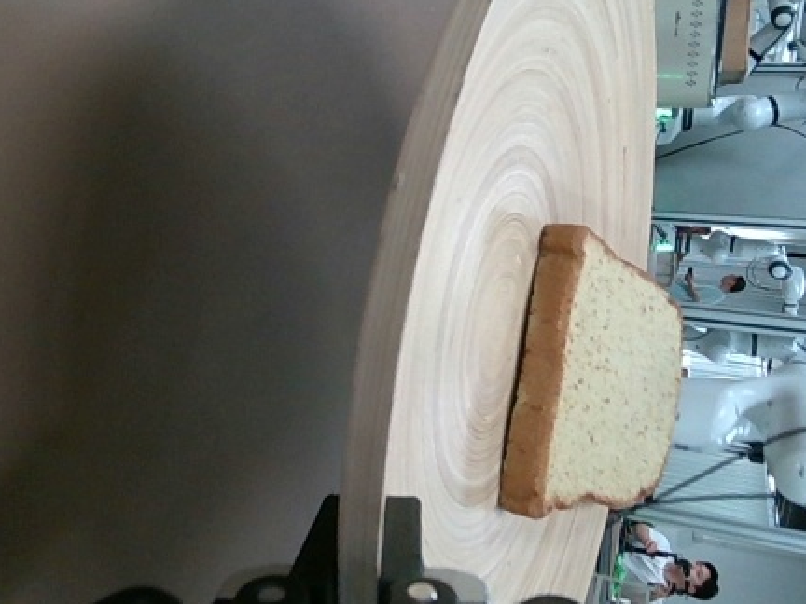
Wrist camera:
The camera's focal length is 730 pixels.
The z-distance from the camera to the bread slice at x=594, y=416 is 266 mm.
